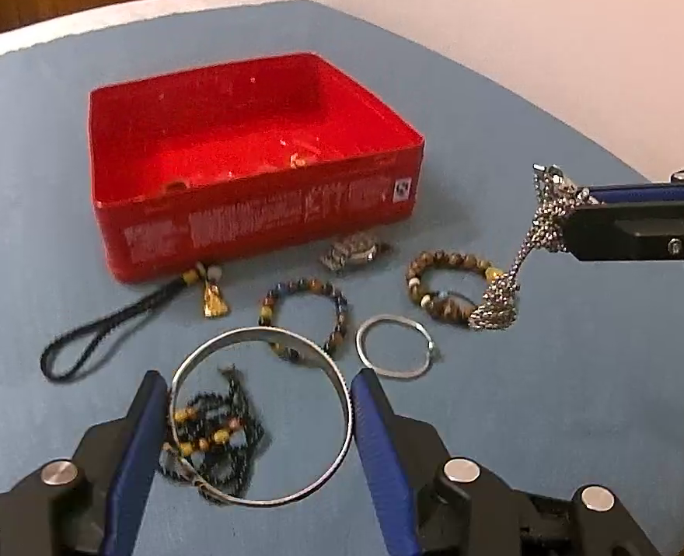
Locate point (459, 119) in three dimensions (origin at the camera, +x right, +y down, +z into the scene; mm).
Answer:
(149, -190, 549)

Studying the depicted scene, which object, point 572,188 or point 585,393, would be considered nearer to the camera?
point 572,188

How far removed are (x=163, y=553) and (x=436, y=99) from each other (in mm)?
579

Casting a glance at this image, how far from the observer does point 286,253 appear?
34.8 cm

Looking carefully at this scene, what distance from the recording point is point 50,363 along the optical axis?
253 mm

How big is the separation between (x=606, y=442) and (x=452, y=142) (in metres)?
0.354

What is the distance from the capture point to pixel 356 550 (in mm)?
201

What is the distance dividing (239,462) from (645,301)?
1.113 ft

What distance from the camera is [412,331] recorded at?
0.997ft

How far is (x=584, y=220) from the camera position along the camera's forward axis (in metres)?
0.142

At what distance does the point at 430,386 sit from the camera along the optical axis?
0.275 m

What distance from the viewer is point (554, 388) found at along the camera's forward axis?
278 mm

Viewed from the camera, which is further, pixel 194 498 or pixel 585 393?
pixel 585 393

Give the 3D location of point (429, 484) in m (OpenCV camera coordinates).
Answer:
(0.017, 0.038, 0.081)

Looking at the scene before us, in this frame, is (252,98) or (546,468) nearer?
(546,468)

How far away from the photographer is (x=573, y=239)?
146 millimetres

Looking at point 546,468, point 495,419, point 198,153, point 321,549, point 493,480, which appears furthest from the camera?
point 198,153

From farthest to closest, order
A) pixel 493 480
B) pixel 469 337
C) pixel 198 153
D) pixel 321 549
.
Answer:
pixel 198 153
pixel 469 337
pixel 321 549
pixel 493 480

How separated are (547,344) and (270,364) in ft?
0.612

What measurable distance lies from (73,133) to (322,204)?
1.106ft

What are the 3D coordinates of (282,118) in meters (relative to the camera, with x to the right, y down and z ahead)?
(-0.063, -0.179, 0.510)

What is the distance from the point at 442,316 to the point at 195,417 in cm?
17.1

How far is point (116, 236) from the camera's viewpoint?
0.282 meters
